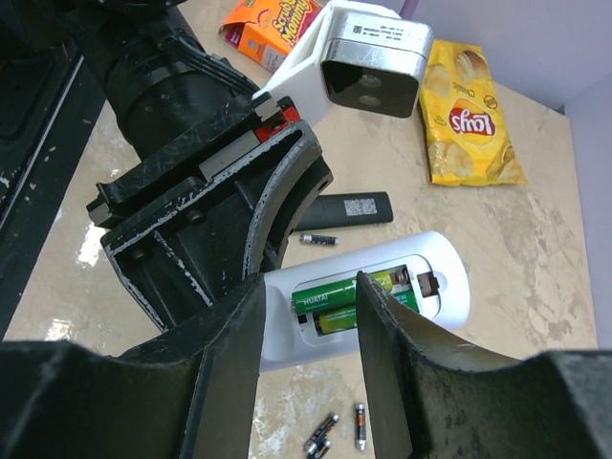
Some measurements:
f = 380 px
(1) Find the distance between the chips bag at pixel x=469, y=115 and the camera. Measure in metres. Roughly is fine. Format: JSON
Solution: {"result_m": 0.55}
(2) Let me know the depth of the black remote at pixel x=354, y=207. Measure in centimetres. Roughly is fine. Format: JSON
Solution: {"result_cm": 44}
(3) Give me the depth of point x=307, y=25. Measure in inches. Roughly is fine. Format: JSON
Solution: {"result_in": 18}
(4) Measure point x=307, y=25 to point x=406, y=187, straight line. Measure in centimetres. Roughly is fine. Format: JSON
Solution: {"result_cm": 24}
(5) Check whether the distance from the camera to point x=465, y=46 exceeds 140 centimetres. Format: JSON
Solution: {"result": false}
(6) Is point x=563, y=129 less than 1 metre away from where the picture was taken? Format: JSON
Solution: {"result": true}
